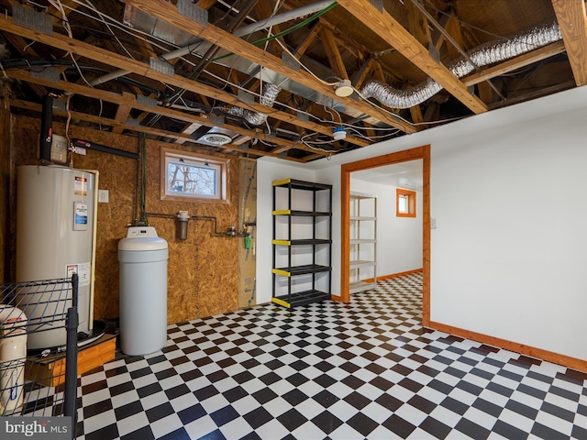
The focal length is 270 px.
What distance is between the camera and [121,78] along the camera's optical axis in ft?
7.34

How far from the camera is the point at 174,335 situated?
3219 millimetres

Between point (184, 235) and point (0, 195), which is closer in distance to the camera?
point (0, 195)

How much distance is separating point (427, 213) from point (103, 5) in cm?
380

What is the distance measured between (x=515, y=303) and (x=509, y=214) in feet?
3.19

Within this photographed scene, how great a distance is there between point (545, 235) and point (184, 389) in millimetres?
3710

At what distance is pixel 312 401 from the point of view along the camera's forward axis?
6.64 ft

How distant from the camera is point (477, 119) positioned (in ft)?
8.98

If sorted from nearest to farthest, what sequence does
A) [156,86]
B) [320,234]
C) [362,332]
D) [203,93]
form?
[203,93], [156,86], [362,332], [320,234]

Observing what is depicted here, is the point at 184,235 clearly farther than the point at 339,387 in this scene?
Yes

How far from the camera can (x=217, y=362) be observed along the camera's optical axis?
8.54ft

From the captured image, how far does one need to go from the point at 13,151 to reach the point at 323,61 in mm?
3094

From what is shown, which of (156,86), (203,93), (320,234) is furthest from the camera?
(320,234)

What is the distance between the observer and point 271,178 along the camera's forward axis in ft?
15.0

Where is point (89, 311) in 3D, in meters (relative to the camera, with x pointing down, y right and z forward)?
(0.89, -1.99, 2.59)

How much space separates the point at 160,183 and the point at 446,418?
12.2 feet

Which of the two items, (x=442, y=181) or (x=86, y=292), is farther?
(x=442, y=181)

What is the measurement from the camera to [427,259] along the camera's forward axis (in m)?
3.54

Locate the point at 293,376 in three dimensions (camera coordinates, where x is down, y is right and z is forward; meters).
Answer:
(1.39, 0.00, 2.36)

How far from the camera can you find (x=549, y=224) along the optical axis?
2686 millimetres

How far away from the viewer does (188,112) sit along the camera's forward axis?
2.79 m

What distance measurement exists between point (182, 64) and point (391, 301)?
181 inches

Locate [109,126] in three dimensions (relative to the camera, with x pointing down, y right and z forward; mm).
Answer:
(-1075, -2123, 3070)
